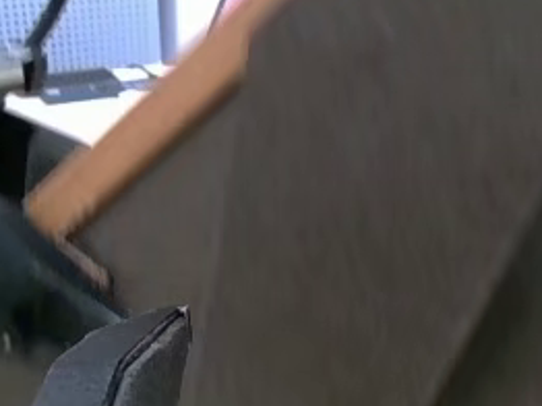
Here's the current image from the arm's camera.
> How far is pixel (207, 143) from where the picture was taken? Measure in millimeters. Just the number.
131
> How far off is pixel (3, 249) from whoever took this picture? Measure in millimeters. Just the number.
139
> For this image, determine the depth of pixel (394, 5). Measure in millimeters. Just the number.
107
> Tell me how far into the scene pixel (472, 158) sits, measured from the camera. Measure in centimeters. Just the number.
10.3
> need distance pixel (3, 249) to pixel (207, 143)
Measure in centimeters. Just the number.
4.0
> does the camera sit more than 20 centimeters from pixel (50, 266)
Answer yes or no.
no
